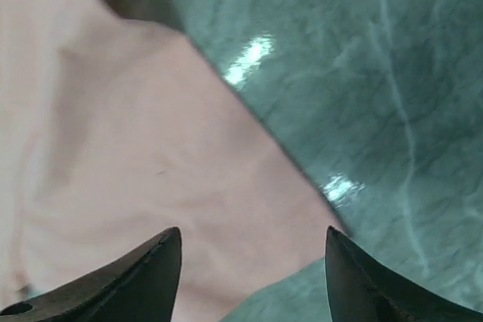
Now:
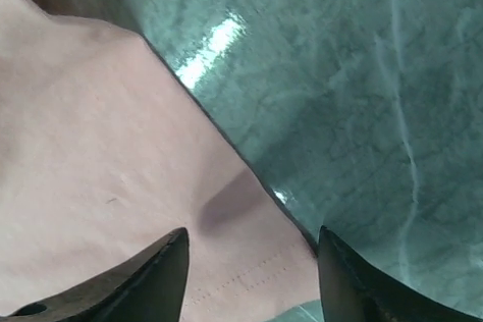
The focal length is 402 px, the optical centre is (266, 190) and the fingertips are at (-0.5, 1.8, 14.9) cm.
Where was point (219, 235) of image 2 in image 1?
[250, 198]
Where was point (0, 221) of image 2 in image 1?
[72, 196]
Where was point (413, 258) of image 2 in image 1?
[415, 211]
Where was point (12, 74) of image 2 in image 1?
[88, 70]
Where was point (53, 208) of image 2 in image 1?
[114, 182]
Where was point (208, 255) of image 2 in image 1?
[240, 216]
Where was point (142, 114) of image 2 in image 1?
[185, 98]
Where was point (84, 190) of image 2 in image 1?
[139, 165]
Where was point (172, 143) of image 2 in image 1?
[209, 120]
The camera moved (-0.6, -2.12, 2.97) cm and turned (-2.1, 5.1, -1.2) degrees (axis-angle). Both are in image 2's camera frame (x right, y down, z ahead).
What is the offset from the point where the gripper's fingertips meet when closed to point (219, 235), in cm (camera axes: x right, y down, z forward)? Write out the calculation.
Match in image 1: (250, 198)
Lens distortion: small
Without the rotation = (250, 198) rotated by (2.1, -5.1, 1.2) degrees = (214, 183)
Disparity in y = 183 - 235 = -52 px
Pixels from centre = 183 - 190 = -7 px
Depth = (focal length * move down - pixels from centre * move ahead) / disparity = (402 * (-2.12) - (-7) * 2.97) / (-52) = (-852.24 - (-20.79)) / (-52) = -831.45 / (-52) = 16.0 cm
Right of the camera = (x - centre x) * depth / focal length = (219 - 266) * 16.0 / 402 = -1.9 cm
Down from the camera = (y - centre y) * depth / focal length = (235 - 190) * 16.0 / 402 = 1.8 cm
Offset = (right, down, depth) - fingertips = (-1.9, 1.8, 16.0) - (-0.5, 1.8, 14.9) = (-1.4, 0.0, 1.1) cm
Between the fingers? maybe
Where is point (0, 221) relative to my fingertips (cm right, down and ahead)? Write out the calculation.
Match in image 1: (72, 196)
Lens distortion: small
Without the rotation = (72, 196) rotated by (2.1, -5.1, 1.2) degrees = (26, 177)
Disparity in y = 177 - 221 = -44 px
Pixels from centre = 177 - 190 = -13 px
Depth = (focal length * move down - pixels from centre * move ahead) / disparity = (402 * (-2.12) - (-13) * 2.97) / (-44) = (-852.24 - (-38.61)) / (-44) = -813.63 / (-44) = 18.5 cm
Right of the camera: about -12.4 cm
Down from the camera: about 1.4 cm
Offset = (right, down, depth) - fingertips = (-12.4, 1.4, 18.5) - (-0.5, 1.8, 14.9) = (-11.9, -0.4, 3.6) cm
Between the fingers? no
